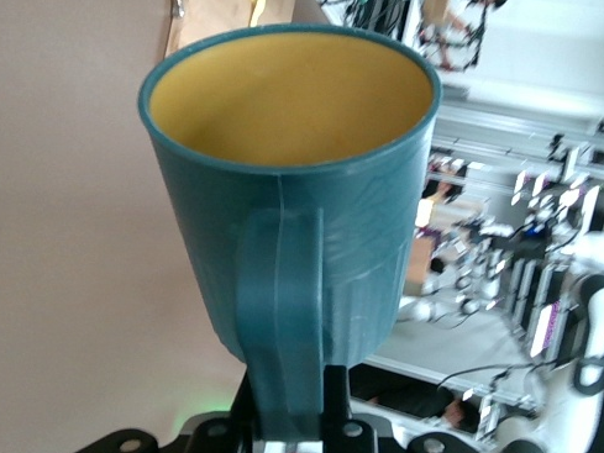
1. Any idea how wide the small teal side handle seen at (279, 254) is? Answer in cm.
The width of the small teal side handle seen at (279, 254) is 1.7 cm.
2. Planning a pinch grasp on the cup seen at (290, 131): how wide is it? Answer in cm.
To grasp the cup seen at (290, 131), the gripper must open about 6.6 cm.
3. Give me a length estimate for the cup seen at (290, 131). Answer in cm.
From one end to the other, the cup seen at (290, 131) is roughly 11.0 cm.
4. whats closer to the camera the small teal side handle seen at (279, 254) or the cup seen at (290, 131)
Between the small teal side handle seen at (279, 254) and the cup seen at (290, 131), the lens is nearest to the small teal side handle.
